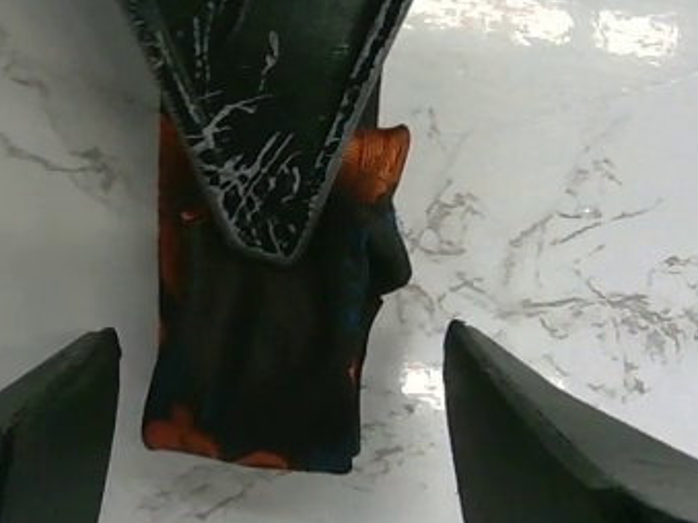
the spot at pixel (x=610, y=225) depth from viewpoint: 0.177m.
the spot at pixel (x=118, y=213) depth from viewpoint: 0.156m.
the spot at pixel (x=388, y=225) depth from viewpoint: 0.148m.
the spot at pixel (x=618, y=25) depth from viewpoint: 0.172m.
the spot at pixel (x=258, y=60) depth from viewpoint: 0.113m.
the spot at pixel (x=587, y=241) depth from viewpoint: 0.176m.
